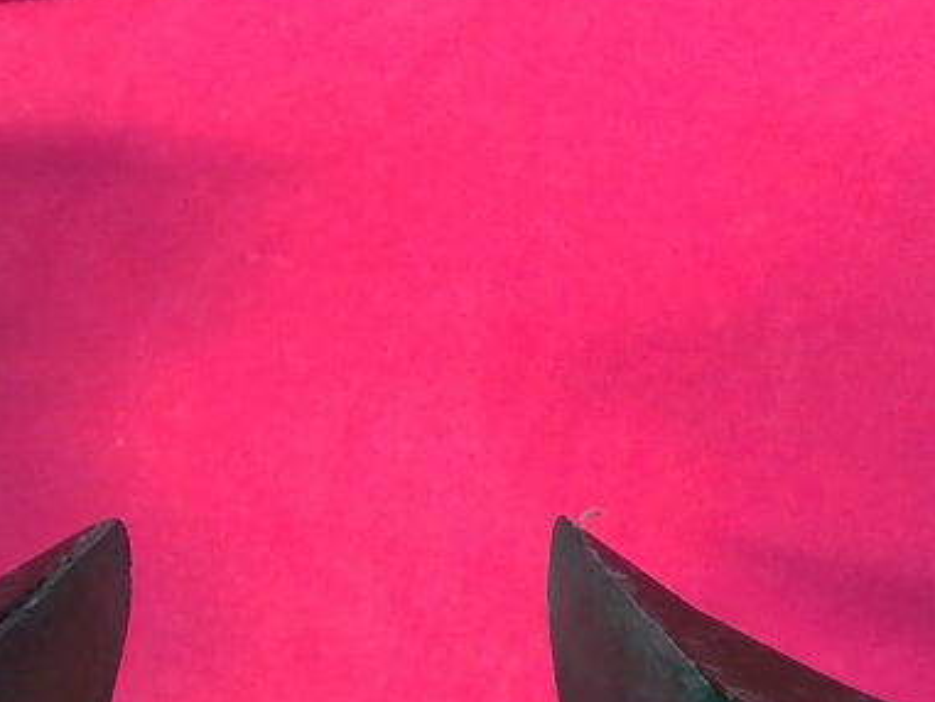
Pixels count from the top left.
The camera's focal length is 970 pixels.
Please report the left/right offset of the red fabric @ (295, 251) from the gripper. Answer in a sentence.
Answer: Relative to the jaws, the side-to-side position of the red fabric is 1.5cm left.
If the gripper moves 20cm in the direction it points, is it still short of the red fabric, or not? Reply YES or NO.
Answer: NO
